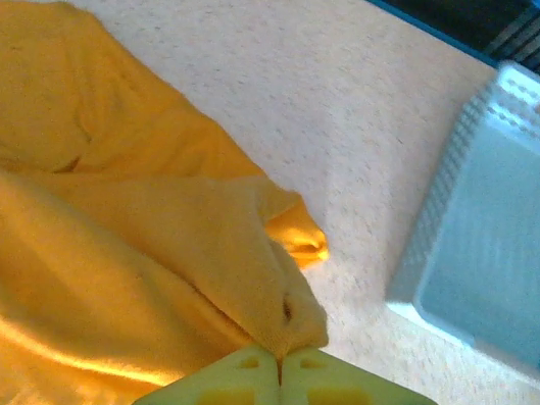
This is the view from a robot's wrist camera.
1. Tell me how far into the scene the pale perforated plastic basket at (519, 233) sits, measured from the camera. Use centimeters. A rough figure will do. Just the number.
46
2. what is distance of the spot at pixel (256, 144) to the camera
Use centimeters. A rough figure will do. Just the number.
44
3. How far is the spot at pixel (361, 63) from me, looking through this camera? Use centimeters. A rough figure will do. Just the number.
49
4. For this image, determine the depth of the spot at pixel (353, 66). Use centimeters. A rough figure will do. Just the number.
49
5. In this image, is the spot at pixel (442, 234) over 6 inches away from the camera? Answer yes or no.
yes
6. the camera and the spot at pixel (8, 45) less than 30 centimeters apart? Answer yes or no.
no
